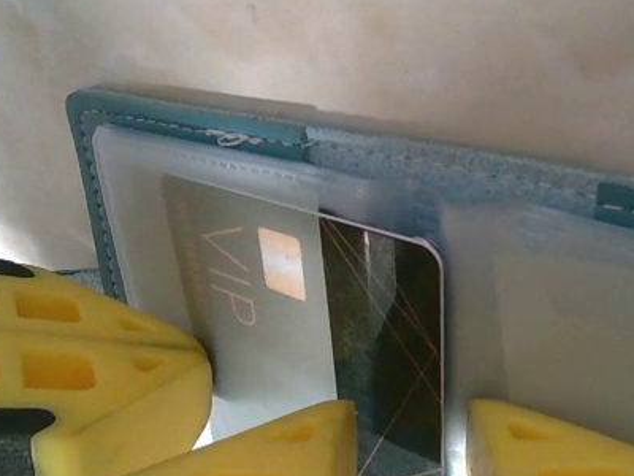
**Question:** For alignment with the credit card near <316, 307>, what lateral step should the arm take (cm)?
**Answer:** Left by 1.5 centimeters

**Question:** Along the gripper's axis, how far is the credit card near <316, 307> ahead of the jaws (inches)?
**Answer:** 0.4 inches

